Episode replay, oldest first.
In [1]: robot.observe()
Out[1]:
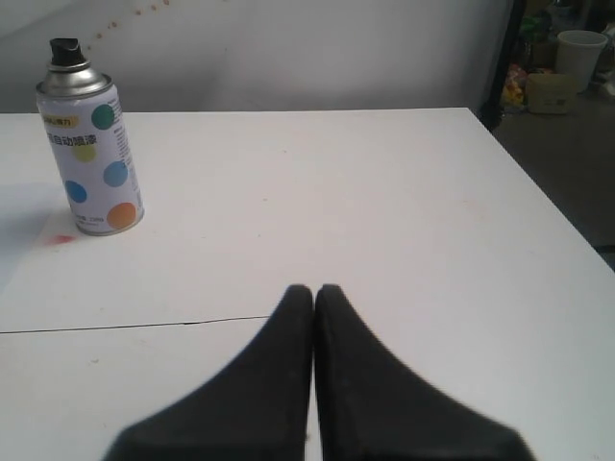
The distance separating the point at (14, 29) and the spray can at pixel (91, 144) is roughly 45 cm.
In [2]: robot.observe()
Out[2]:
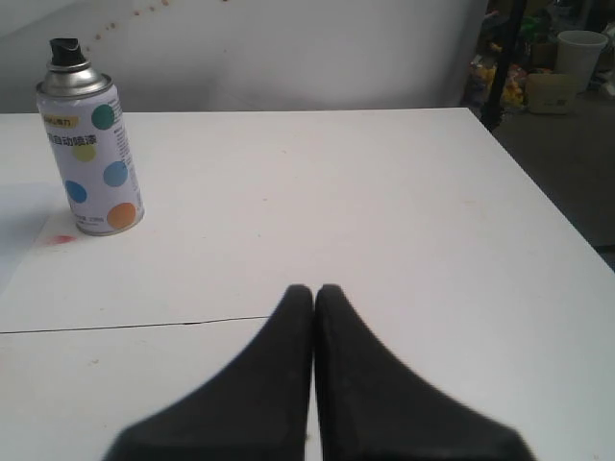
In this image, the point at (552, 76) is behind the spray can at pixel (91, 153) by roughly 243 cm.
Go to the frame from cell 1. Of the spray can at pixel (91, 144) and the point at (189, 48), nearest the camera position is the spray can at pixel (91, 144).
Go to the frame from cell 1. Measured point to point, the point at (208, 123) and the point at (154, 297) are 34 cm apart.
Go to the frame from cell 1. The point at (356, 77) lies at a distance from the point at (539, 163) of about 183 cm.
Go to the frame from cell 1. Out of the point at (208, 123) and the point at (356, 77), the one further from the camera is the point at (356, 77).
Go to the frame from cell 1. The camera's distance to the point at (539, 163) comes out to 227 cm.
